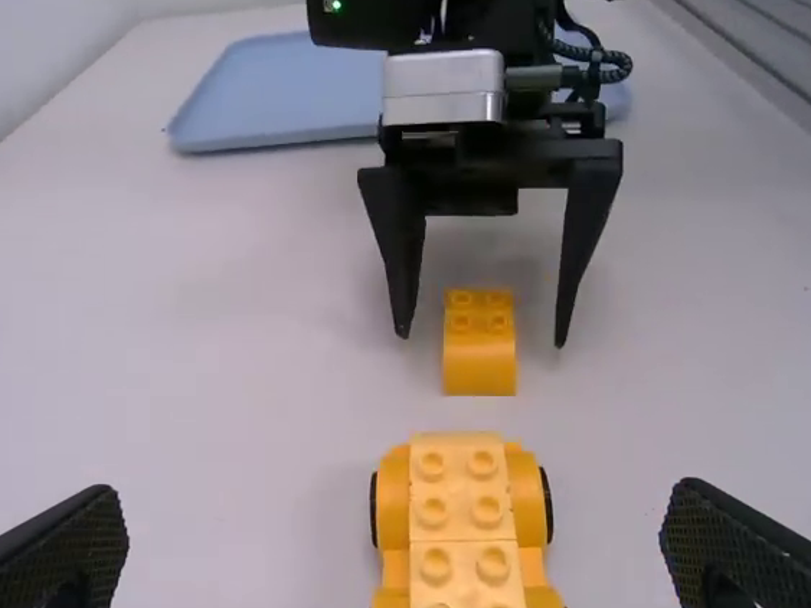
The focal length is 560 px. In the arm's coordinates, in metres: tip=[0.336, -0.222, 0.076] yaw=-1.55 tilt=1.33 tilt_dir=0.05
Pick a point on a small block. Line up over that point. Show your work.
Small block: pixel (477, 343)
Spot straight below the gripper: below the image
Offset right in the image ≈ 0.025 m
Offset up in the image ≈ 0.128 m
Image right, in the arm's axes = (cos(yaw), sin(yaw)) = (cos(-1.55), sin(-1.55)) = (0.021, -1.000)
Image up, in the arm's axes = (-sin(yaw), cos(yaw)) = (1.000, 0.021)
Move = offset right * image right + offset up * image up = 0.025 * (0.021, -1.000) + 0.128 * (1.000, 0.021) = (0.129, -0.022) m
Target = tip + move = (0.336, -0.222) + (0.129, -0.022) = (0.465, -0.244) m
Length of the move = sqrt(0.129^2 + (-0.022)^2) = 0.131 m
Lined up already (within 0.02 m)? 0.131 >= 0.02, so no
